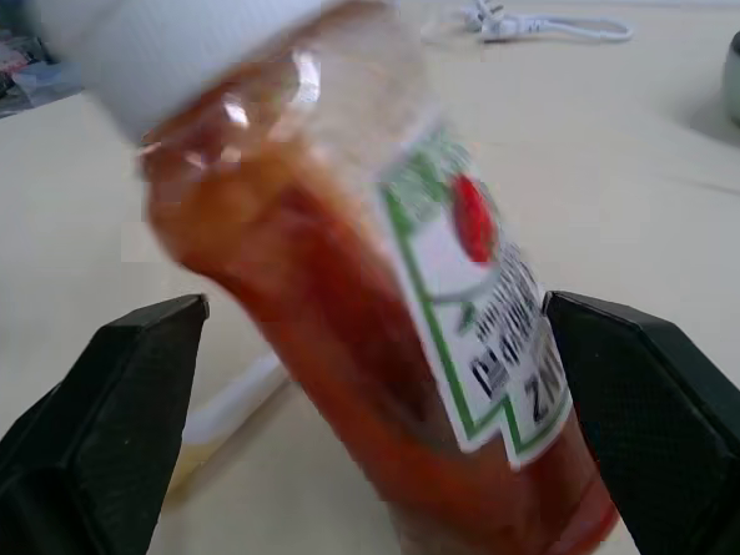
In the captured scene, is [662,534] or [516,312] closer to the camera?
[662,534]

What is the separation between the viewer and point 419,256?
78 millimetres

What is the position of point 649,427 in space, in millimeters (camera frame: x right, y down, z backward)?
(39, 21, -70)

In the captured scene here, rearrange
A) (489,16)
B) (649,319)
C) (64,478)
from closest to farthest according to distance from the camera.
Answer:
(64,478)
(649,319)
(489,16)

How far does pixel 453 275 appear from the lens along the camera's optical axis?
8.3 cm

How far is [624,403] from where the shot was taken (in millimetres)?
75

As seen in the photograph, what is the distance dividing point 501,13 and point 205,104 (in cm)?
50.8

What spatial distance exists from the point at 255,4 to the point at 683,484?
82 millimetres

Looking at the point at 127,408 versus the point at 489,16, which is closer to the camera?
the point at 127,408

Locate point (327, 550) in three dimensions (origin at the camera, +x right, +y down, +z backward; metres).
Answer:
(-0.011, 0.069, -0.122)

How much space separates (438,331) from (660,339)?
32mm

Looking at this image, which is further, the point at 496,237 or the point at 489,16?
the point at 489,16

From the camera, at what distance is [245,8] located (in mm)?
62

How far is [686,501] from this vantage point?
6.3cm

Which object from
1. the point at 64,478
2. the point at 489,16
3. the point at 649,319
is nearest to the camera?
the point at 64,478

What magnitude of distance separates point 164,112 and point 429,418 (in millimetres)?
61

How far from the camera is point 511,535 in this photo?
0.307ft

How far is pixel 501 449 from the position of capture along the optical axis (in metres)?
0.09

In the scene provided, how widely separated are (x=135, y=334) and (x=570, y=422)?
0.08 m

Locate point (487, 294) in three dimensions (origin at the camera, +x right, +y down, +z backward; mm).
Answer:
(21, 3, -88)

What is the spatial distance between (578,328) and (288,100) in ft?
0.20

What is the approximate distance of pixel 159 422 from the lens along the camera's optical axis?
0.241 ft

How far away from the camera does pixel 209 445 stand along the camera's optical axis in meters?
0.15
